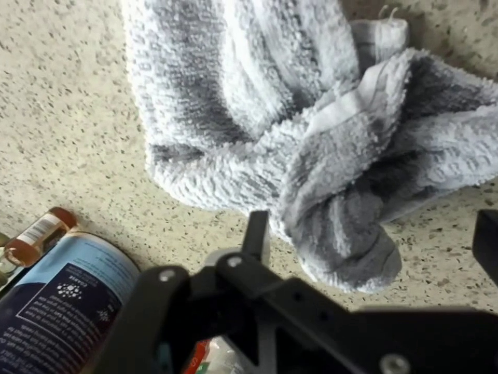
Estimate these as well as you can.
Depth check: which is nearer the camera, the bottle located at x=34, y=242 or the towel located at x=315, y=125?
the towel
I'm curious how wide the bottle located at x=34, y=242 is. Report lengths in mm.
24 mm
